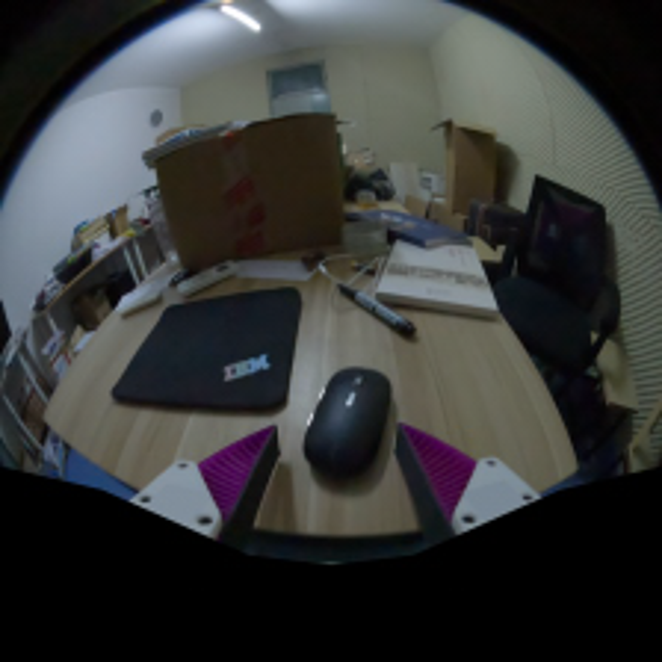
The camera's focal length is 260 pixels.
1. Looking at the dark grey mouse, how wide is it, in inches? No need to be exact.
2 inches
2. I want to know how far the cardboard box at (267, 187) is from the camera.
A: 37 inches B: 13 inches C: 26 inches D: 18 inches
D
3. Checking: how far is the dark grey mouse from my camera right now?
A: 29 inches B: 14 inches C: 7 inches D: 3 inches
C
